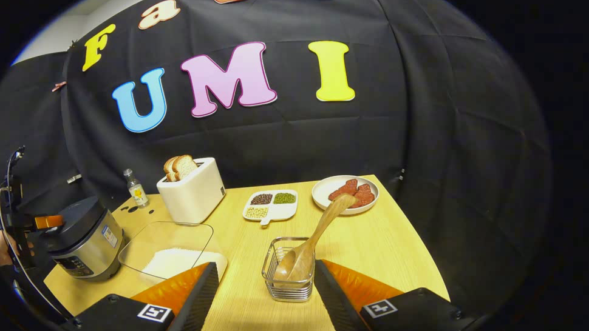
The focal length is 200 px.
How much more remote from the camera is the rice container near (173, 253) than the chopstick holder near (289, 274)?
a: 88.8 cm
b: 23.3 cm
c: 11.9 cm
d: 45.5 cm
c
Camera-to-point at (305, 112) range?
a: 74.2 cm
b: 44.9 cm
a
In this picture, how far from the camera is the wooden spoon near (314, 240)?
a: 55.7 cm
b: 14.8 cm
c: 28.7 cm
c
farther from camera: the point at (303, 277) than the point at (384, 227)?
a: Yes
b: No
b
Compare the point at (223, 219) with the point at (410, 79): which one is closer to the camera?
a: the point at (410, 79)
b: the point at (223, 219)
b
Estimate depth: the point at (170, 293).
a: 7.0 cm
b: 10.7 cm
a
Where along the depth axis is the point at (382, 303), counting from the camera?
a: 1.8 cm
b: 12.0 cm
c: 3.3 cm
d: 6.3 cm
d
